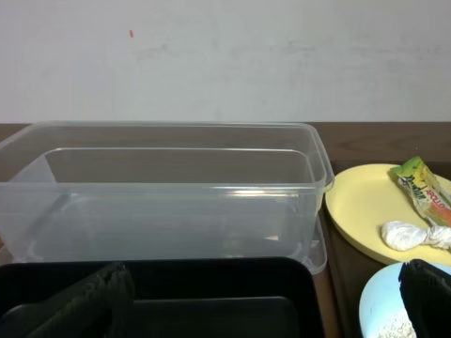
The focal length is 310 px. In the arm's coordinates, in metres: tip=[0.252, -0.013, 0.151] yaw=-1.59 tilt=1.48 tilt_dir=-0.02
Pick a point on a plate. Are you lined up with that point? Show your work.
Plate: pixel (365, 201)
Where the gripper would land, going straight down: below the image
Offset right in the image ≈ 0.134 m
Offset up in the image ≈ 0.246 m
Image right, in the arm's axes = (cos(yaw), sin(yaw)) = (cos(-1.59), sin(-1.59)) = (-0.019, -1.000)
Image up, in the arm's axes = (-sin(yaw), cos(yaw)) = (1.000, -0.019)
Move = offset right · image right + offset up · image up = 0.134 · (-0.019, -1.000) + 0.246 · (1.000, -0.019) = (0.243, -0.139) m
New position = tip + move = (0.252, -0.013) + (0.243, -0.139) = (0.495, -0.152) m
Length of the move = √(0.243² + (-0.139)²) = 0.280 m
Lined up (within 0.02 m)? 0.280 ≥ 0.02, so no
